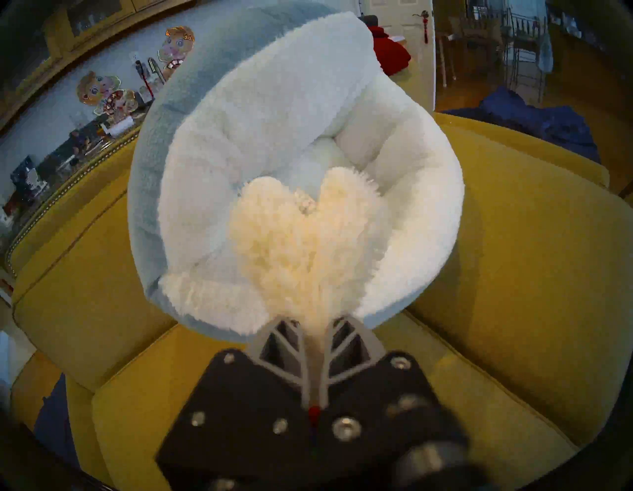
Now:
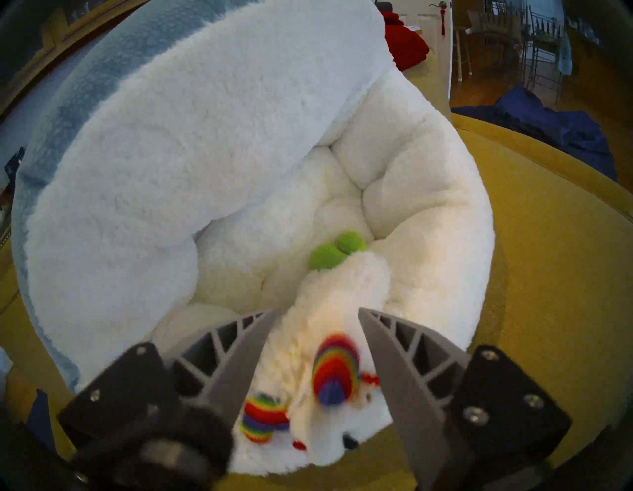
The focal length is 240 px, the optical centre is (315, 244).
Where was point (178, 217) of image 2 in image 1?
[254, 155]
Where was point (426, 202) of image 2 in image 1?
[411, 167]
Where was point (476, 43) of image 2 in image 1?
[459, 49]
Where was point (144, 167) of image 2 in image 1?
[245, 116]
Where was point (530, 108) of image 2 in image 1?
[512, 107]
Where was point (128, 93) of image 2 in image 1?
[240, 72]
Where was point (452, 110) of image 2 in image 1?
[437, 111]
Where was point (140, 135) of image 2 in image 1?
[246, 96]
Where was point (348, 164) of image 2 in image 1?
[348, 149]
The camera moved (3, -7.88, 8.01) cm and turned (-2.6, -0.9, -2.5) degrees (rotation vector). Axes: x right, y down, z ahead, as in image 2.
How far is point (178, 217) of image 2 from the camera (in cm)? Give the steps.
Match in image 1: (254, 155)
Lens distortion: small
Without the rotation = (254, 155) rotated by (2.6, 0.9, 2.5) degrees = (261, 140)
Disparity in x = 261 - 178 = 83 px
Pixels from centre = 261 - 315 = -54 px
Depth = (focal length · move right - pixels from centre · move ahead) / disparity = (240 · 3 - (-54) · 8.01) / 83 = (720 - (-432.54)) / 83 = 1152.54 / 83 = 13.9 cm
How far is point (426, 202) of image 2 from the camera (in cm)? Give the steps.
Match in image 1: (411, 167)
Lens distortion: small
Without the rotation = (411, 167) rotated by (2.6, 0.9, 2.5) degrees = (421, 159)
Disparity in y = 159 - 202 = -43 px
Pixels from centre = 159 - 244 = -85 px
Depth = (focal length · move down - pixels from centre · move ahead) / disparity = (240 · (-7.88) - (-85) · 8.01) / (-43) = (-1891.2 - (-680.85)) / (-43) = -1210.35 / (-43) = 28.1 cm
